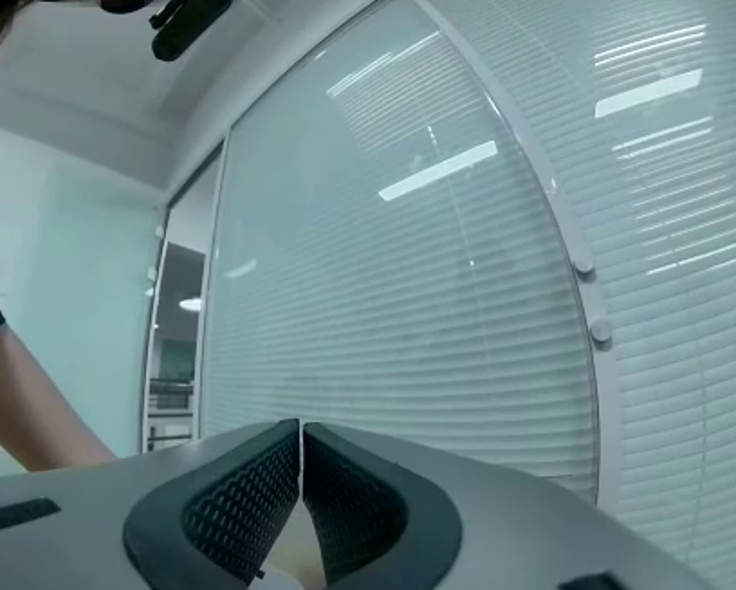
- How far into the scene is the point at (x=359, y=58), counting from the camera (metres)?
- ~0.722 metres
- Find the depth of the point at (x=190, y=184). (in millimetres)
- ~1427 millimetres
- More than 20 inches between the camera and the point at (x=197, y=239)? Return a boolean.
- True
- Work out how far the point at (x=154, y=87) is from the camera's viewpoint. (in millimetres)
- ~1384 millimetres
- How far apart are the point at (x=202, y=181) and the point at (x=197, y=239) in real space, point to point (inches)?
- ~14.5 inches
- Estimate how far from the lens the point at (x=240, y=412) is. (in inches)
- ~27.6 inches
